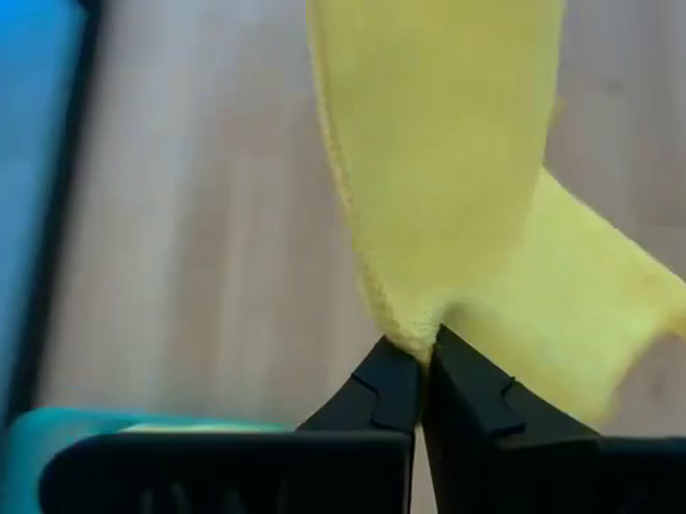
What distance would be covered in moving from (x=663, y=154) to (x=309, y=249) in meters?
0.303

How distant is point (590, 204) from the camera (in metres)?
0.359

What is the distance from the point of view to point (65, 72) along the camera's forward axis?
0.470m

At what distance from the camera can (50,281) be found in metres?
0.413

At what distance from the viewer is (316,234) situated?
0.388 metres

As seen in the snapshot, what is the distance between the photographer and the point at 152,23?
47.1cm

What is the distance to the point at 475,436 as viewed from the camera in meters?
0.061

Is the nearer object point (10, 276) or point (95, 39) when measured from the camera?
point (10, 276)

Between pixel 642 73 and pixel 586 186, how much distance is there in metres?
0.120

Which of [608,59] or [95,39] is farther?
[95,39]

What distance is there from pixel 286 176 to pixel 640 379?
0.323m

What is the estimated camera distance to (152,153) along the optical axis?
43.2 cm

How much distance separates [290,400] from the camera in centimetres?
35.7

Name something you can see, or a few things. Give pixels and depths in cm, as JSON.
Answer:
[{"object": "yellow towel", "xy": [409, 331], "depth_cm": 9.4}]

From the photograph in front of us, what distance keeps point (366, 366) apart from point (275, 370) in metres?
0.300

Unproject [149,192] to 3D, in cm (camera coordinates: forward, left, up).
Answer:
(42.3, 17.0, 5.7)

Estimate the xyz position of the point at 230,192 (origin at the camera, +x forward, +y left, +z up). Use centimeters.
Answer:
(41.1, 9.7, 5.6)

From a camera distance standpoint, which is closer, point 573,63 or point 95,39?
point 573,63
